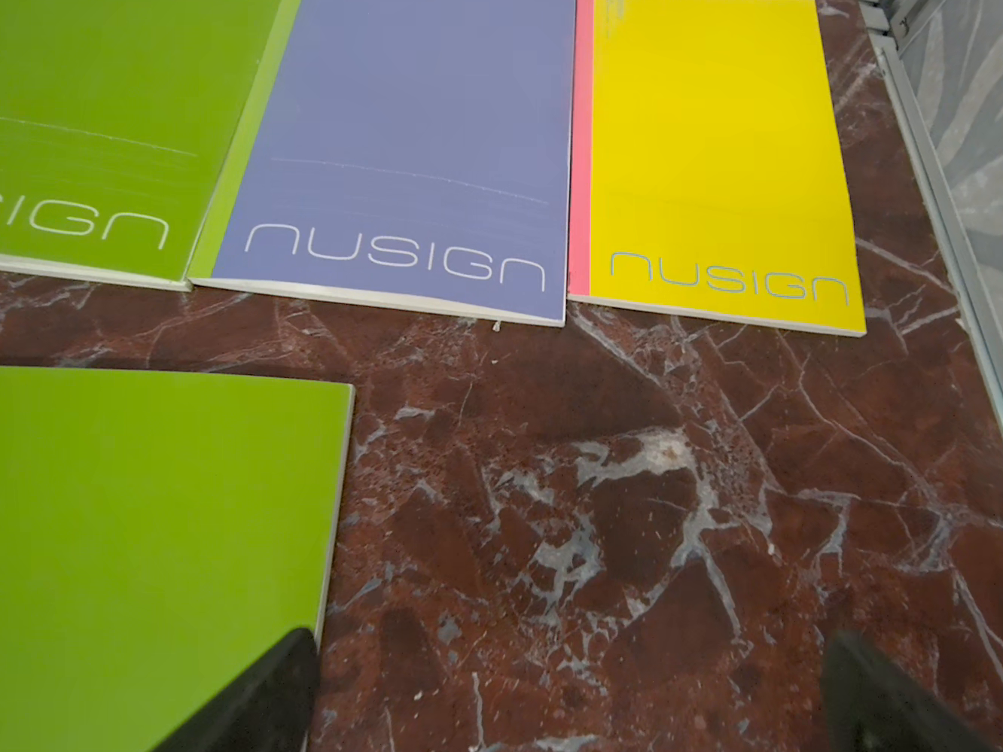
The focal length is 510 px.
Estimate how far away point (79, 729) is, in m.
0.146
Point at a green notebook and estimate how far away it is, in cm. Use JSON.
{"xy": [100, 516], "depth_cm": 16.5}
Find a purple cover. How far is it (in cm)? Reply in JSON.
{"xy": [412, 148], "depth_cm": 23.4}
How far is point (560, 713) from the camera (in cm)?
17.2
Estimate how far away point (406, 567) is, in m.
0.180
